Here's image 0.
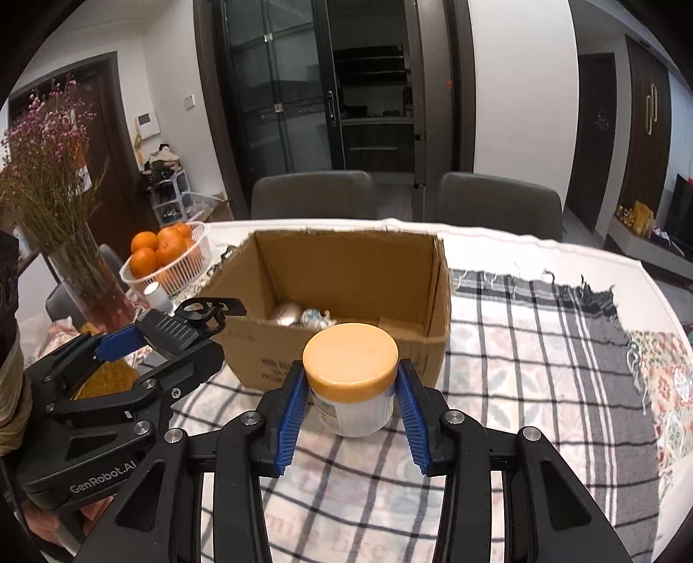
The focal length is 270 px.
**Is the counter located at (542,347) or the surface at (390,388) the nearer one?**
surface at (390,388)

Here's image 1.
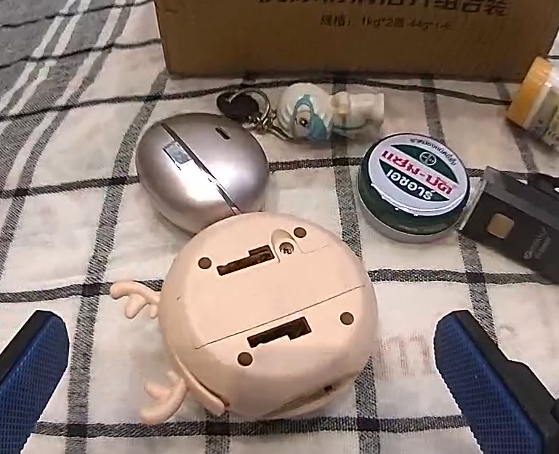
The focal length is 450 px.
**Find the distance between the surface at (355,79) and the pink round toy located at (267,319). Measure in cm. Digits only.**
16.2

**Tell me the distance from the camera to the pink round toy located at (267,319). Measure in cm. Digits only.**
12.9

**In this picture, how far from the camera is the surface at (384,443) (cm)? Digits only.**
14.0

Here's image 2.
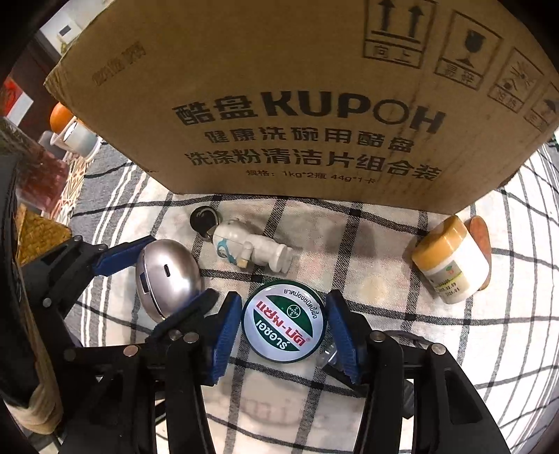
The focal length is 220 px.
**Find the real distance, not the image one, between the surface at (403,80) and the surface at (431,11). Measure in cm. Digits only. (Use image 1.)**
5.0

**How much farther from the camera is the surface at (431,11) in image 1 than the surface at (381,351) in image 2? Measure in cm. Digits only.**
13.1

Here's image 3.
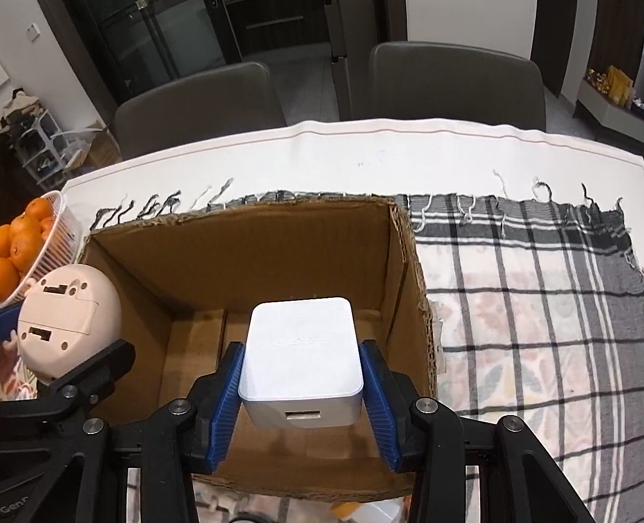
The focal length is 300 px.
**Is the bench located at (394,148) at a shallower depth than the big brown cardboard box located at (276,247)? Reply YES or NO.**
NO.

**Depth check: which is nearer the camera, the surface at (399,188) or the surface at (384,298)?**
surface at (384,298)

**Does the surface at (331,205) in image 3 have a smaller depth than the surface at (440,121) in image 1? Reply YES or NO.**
YES.

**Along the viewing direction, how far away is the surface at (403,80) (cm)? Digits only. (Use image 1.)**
24.1

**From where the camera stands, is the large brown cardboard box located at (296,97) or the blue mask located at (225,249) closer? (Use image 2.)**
large brown cardboard box

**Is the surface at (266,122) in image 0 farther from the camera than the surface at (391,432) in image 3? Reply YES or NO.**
YES.

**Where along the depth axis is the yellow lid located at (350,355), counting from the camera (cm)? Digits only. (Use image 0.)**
10.8

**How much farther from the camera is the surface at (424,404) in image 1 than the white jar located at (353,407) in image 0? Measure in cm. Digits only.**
4.5

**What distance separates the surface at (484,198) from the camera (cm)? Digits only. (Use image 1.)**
16.7

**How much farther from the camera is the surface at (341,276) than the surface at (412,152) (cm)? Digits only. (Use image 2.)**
5.6

